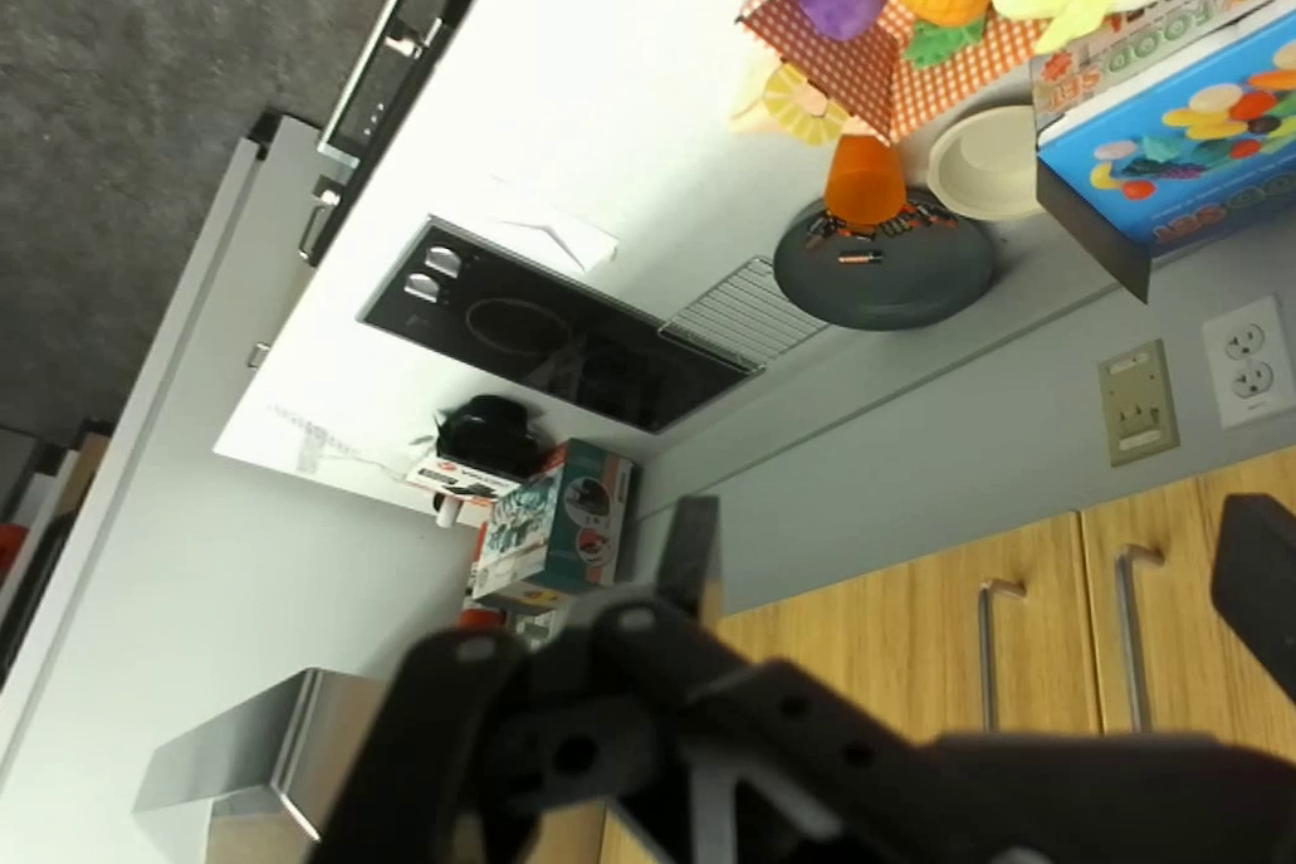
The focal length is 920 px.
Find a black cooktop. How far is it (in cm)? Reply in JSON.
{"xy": [473, 302], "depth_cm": 124.8}
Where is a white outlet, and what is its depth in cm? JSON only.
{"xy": [1245, 340], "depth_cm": 82.7}
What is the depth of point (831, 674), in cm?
58.2
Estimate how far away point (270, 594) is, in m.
1.76
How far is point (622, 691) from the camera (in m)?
0.11
